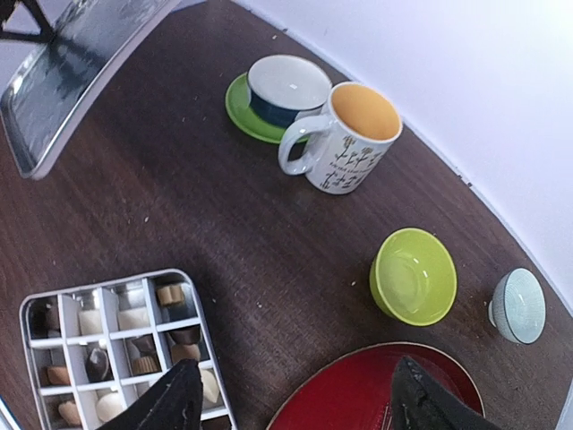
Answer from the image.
left/right shift for the blue cup at pixel [289, 87] = Left by 0.5 cm
the red plate at pixel [346, 396]/the green saucer at pixel [239, 112] closer to jaws = The red plate
gripper-frame up/down to the flowered mug at pixel [337, 163] = Up by 0.5 cm
L/R offset from the jaws to the lime bowl at pixel [413, 270] = Right by 15.1 cm
forward gap from the jaw tips along the gripper's pointing direction to the white divided box at pixel [66, 348] = 6.6 cm
the lime bowl at pixel [413, 270] ahead of fingertips along the approach axis = 23.6 cm
